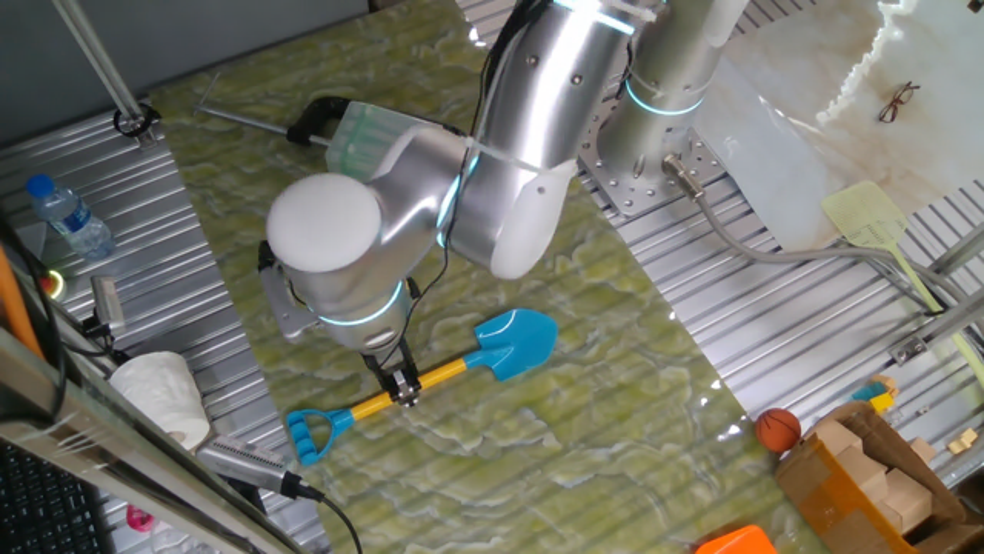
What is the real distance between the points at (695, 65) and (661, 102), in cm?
8.3
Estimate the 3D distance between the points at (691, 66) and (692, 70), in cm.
0.7
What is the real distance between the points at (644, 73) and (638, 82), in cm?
2.4
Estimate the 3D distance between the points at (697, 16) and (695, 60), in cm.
8.2
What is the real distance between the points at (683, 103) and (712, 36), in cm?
13.6
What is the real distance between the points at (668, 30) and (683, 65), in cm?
5.7
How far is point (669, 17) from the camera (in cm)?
95.3
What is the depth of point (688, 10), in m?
0.915
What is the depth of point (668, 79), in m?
1.021
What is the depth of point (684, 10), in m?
0.919
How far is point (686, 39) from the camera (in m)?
0.958
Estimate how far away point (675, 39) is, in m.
0.966
